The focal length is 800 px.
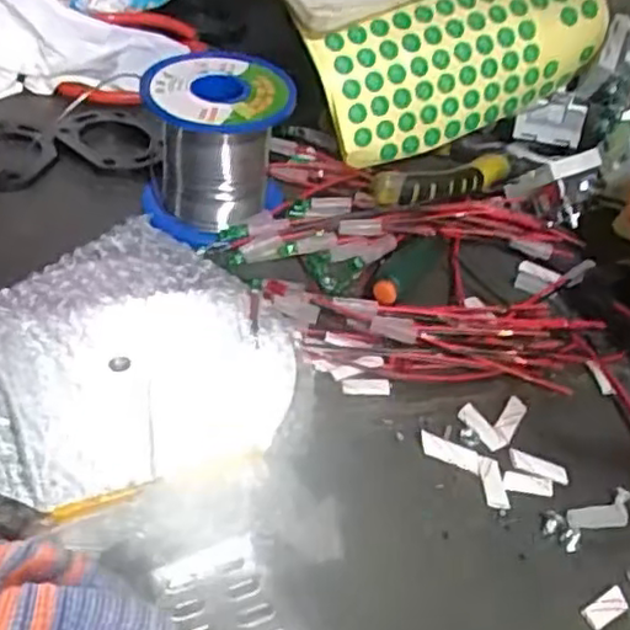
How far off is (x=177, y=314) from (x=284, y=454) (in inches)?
2.76

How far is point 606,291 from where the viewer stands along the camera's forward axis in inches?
13.85

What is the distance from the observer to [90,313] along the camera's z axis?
281 millimetres

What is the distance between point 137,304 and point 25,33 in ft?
0.769

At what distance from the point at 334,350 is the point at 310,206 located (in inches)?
3.36

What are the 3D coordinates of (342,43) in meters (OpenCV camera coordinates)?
(0.014, -0.133, 0.389)

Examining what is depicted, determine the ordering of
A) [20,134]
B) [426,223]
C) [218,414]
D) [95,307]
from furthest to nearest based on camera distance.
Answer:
[20,134], [426,223], [95,307], [218,414]

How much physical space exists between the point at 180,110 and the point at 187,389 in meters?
0.128

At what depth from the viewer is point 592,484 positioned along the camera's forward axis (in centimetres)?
28.1

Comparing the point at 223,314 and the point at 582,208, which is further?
the point at 582,208

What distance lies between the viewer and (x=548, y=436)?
296mm

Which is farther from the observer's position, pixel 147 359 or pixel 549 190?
pixel 549 190

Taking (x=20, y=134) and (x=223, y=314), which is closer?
(x=223, y=314)

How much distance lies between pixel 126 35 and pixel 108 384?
267 millimetres

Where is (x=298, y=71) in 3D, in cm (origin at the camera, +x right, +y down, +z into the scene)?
(-1.3, -18.3, 59.6)

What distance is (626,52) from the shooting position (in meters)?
0.423

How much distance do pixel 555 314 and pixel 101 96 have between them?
0.268 metres

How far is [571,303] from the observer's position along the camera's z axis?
35.2 centimetres

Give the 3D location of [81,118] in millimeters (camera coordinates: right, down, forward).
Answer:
(-125, -105, 421)

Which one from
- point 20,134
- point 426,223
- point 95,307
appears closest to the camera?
point 95,307

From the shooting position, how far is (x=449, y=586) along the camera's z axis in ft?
0.813

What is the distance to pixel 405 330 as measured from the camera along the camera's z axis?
1.053 feet

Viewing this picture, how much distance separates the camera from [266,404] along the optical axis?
253 millimetres
